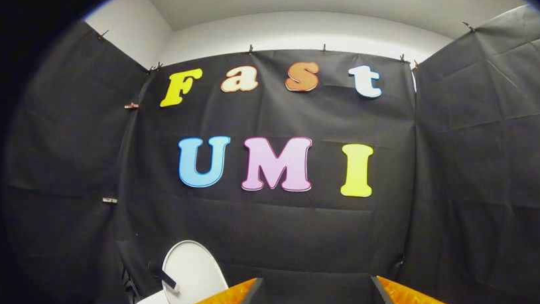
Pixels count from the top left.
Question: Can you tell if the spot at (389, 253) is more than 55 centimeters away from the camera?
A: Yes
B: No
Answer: A

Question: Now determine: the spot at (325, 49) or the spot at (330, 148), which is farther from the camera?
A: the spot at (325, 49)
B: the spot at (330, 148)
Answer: A

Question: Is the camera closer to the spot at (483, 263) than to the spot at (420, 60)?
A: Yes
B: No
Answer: A

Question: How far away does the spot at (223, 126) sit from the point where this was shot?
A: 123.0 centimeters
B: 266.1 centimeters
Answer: A

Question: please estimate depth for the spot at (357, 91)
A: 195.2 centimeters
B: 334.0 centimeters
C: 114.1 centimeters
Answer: C

